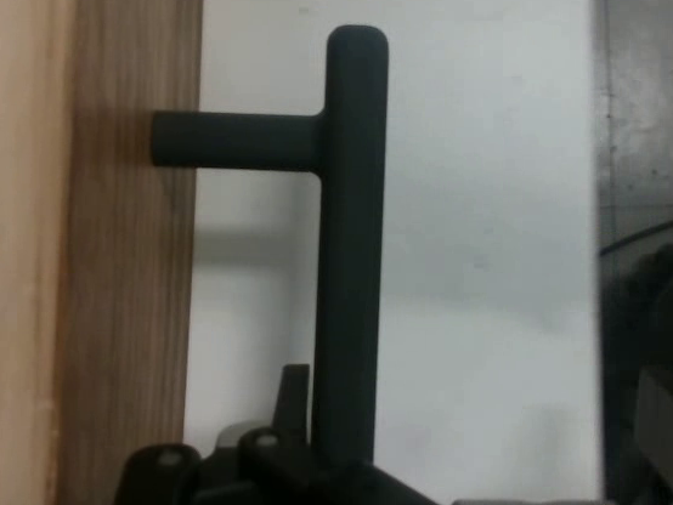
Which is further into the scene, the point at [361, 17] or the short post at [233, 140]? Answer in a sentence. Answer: It would be the point at [361, 17].
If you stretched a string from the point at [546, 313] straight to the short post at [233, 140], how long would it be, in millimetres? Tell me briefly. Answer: Around 145 mm.
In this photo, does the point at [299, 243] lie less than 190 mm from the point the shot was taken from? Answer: Nope.
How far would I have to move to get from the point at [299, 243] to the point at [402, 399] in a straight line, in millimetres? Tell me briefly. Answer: approx 65 mm
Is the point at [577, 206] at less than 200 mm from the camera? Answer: Nope.
